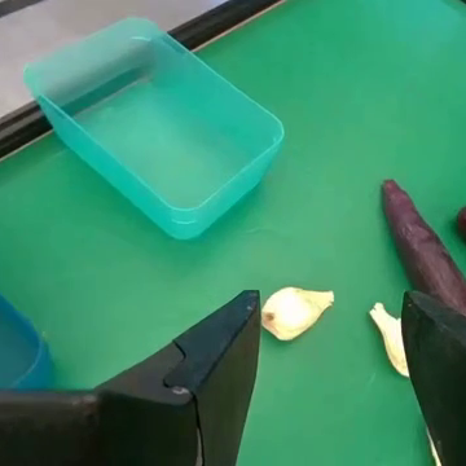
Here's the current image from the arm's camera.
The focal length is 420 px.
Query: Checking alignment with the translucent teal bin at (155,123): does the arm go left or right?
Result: left
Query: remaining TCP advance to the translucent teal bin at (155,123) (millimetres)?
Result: 314
